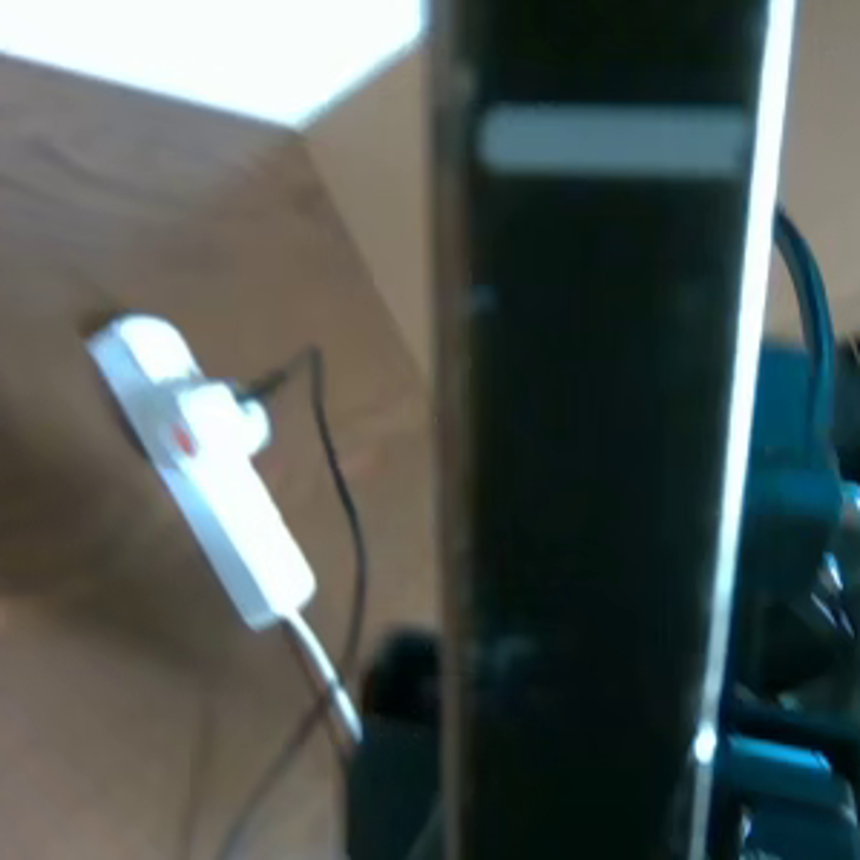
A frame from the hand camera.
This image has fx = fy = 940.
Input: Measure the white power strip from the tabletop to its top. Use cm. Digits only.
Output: 5.8
